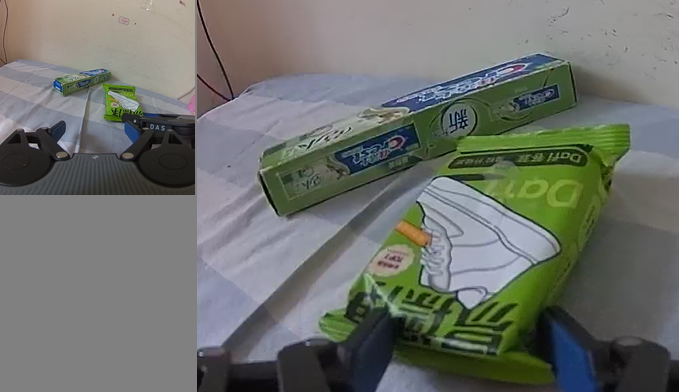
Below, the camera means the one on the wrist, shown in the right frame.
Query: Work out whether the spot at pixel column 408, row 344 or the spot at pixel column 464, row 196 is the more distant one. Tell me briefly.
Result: The more distant is the spot at pixel column 464, row 196.
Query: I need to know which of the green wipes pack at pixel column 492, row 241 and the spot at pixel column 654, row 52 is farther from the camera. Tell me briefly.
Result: That's the spot at pixel column 654, row 52.
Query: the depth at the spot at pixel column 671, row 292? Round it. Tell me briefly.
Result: Looks like 16 cm.
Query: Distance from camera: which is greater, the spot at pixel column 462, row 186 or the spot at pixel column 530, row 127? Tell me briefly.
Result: The spot at pixel column 530, row 127 is the farther one.
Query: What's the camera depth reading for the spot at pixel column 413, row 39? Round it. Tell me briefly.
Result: Close to 40 cm.
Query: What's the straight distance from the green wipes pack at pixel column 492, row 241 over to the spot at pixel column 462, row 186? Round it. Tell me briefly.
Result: Approximately 3 cm.
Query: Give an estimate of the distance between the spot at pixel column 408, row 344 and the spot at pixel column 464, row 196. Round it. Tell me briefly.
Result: Somewhere around 6 cm.
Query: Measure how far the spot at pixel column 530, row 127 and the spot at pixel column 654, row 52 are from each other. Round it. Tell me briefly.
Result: I'd say 9 cm.
